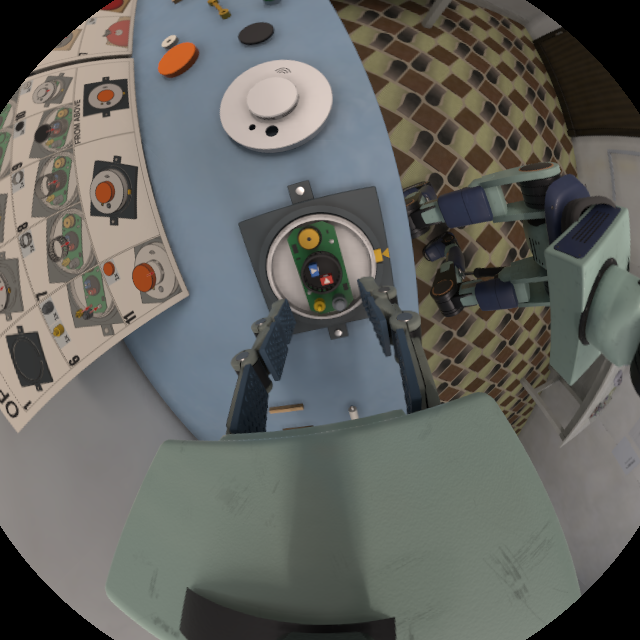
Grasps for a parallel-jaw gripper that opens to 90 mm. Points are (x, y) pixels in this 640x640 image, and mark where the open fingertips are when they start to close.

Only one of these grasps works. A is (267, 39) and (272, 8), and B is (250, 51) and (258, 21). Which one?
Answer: B

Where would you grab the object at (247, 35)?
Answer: [[231, 45], [283, 27]]

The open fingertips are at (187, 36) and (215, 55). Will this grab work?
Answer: No

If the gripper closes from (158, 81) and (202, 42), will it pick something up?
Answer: Yes

